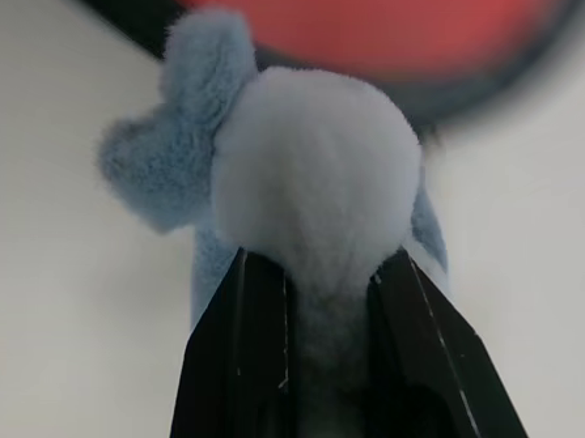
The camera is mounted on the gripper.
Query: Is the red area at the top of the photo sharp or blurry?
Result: Blurry
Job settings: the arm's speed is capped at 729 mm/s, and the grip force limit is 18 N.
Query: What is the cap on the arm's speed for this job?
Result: The arm's speed is capped at 729 mm/s.
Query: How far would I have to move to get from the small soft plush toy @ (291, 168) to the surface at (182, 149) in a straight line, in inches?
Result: 0.7 inches
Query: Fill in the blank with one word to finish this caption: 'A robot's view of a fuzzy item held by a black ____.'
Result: Gripper
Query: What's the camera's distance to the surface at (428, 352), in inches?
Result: 2.6 inches
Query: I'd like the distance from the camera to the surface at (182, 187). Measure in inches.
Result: 3.1 inches
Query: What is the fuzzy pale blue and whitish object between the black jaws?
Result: A plush toy
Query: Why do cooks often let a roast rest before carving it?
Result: Resting helps the meat hold on to its juices when it is cut.
